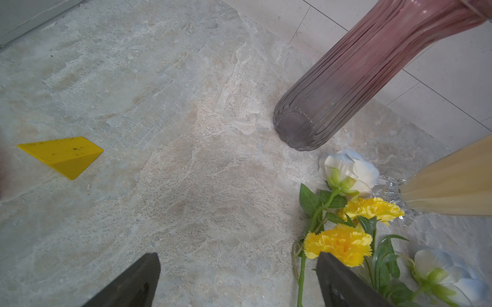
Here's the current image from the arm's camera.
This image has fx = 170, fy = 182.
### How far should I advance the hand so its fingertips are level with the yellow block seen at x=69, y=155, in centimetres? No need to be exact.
9 cm

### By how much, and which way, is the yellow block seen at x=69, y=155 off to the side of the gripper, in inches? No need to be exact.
Left by 6 in

